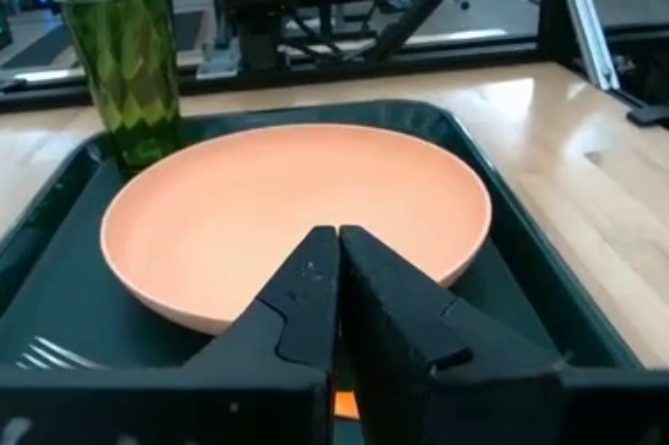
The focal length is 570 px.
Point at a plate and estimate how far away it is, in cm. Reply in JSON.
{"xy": [213, 215], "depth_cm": 42.6}
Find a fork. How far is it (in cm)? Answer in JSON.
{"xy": [44, 352], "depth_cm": 31.9}
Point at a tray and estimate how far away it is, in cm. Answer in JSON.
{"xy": [44, 291], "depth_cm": 37.1}
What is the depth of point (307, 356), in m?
0.060
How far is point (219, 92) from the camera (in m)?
0.702
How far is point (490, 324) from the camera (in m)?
0.068
